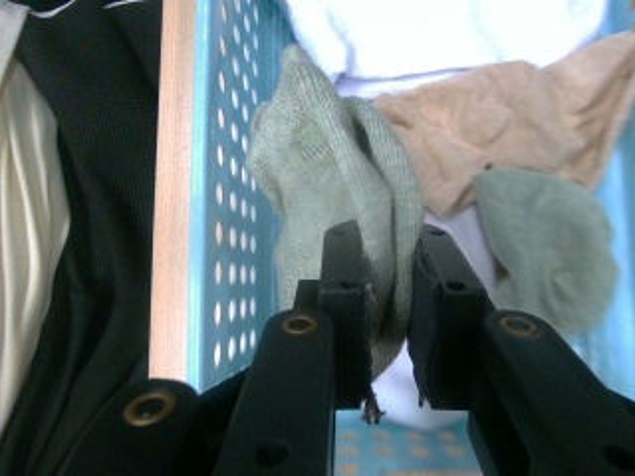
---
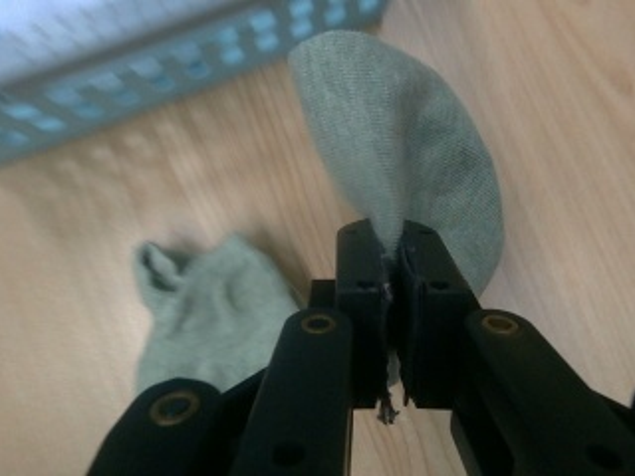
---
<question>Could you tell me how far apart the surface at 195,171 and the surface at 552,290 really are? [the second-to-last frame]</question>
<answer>16 centimeters.</answer>
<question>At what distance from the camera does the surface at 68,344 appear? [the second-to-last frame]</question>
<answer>26 centimeters.</answer>
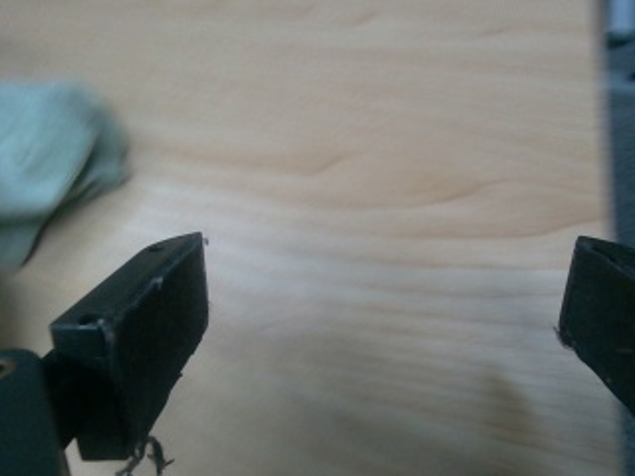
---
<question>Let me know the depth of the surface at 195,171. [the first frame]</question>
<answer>15 centimeters.</answer>
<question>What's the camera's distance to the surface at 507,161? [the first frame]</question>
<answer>21 centimeters.</answer>
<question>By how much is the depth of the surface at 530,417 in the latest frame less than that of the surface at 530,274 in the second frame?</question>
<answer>9 centimeters.</answer>
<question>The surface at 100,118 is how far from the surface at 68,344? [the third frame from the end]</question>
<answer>14 centimeters.</answer>
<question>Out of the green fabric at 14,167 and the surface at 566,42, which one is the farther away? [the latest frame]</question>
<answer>The surface at 566,42.</answer>
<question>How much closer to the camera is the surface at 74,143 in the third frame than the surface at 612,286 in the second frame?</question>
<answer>4 centimeters.</answer>
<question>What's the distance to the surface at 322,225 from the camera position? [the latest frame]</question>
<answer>15 centimeters.</answer>
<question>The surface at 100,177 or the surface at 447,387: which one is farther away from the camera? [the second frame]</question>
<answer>The surface at 100,177.</answer>
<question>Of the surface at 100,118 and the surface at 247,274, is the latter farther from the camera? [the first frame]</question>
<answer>No.</answer>
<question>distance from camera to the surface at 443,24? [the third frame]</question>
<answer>21 centimeters.</answer>
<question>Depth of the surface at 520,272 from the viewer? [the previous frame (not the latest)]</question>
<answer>19 centimeters.</answer>
